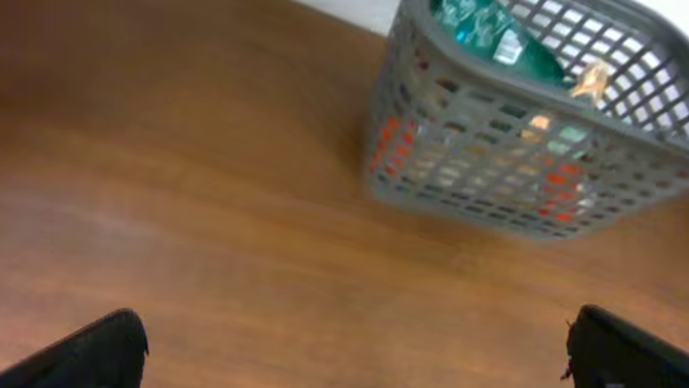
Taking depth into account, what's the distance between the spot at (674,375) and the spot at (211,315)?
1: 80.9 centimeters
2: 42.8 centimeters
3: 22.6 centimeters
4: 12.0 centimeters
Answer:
2
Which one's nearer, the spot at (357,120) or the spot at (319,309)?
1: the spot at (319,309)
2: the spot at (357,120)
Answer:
1
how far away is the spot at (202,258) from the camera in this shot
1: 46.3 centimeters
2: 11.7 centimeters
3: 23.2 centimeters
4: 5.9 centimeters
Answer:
1
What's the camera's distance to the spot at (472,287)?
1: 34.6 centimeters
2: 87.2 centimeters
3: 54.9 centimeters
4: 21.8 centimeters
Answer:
3
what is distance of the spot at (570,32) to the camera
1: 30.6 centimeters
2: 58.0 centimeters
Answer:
2
